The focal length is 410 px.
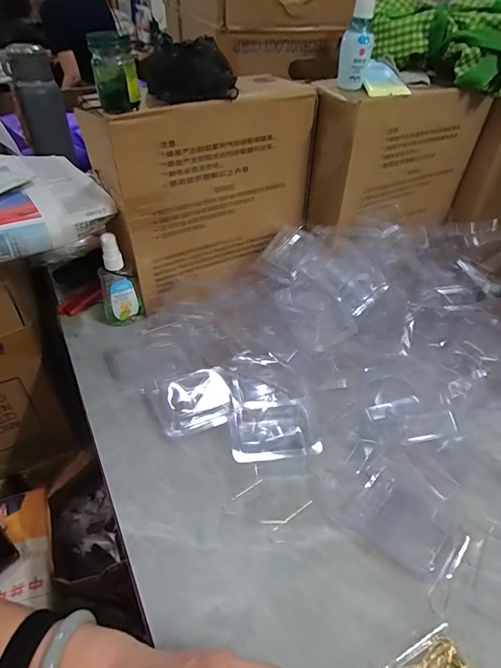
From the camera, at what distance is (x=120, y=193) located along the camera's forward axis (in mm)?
495

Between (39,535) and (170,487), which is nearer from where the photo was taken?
(170,487)

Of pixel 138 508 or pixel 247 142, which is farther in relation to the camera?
pixel 247 142

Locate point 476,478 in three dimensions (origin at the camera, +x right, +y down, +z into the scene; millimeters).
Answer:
(232, 149, 416)

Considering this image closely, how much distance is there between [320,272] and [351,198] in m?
0.122

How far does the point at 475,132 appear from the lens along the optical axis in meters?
0.644

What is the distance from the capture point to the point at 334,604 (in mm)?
337

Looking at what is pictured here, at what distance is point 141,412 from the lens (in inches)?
18.68

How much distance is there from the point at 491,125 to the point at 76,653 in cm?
82.2

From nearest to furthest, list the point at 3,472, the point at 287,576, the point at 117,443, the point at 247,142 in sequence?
the point at 287,576 < the point at 117,443 < the point at 247,142 < the point at 3,472

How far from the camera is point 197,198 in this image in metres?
0.531

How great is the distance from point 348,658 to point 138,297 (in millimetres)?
465

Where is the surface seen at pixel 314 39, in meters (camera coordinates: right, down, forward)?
(0.109, -0.501, 0.688)

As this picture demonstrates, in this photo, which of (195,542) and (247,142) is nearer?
(195,542)

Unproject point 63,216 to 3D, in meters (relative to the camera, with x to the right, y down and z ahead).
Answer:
(-0.225, -0.141, 0.486)

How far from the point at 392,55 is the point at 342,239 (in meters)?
0.286

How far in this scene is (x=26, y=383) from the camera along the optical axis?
2.169 feet

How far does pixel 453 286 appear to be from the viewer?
1.842 ft

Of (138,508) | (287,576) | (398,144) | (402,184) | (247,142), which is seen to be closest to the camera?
(287,576)

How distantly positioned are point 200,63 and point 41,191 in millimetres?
254

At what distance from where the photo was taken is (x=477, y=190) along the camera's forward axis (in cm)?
68.9

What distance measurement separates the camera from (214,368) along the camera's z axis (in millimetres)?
491

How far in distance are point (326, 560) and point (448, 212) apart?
0.628m
